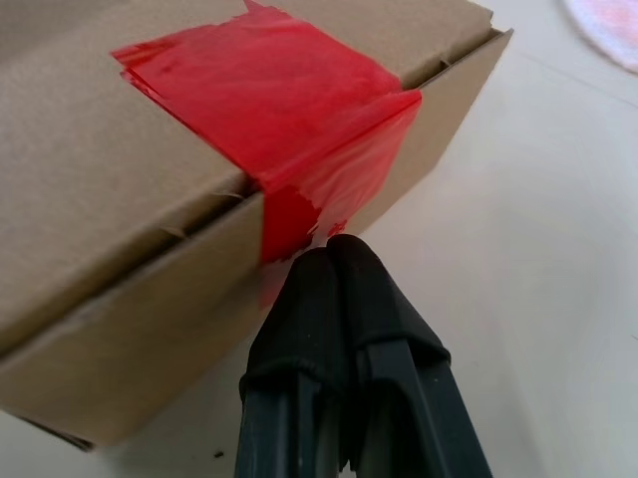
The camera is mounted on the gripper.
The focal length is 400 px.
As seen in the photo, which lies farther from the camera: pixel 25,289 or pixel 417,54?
pixel 417,54
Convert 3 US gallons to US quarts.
3 US gallons equals 12 US quarts.
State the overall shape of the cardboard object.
A rectangular box
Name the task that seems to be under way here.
Peeling tape off a box
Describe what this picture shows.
A black gripper with its fingers together is at a strip of red tape on the edge of a brown cardboard box, which sits on a pale surface.
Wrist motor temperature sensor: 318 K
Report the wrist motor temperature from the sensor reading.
The wrist motor temperature is 318 K.
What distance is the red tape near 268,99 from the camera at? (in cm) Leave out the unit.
7.4
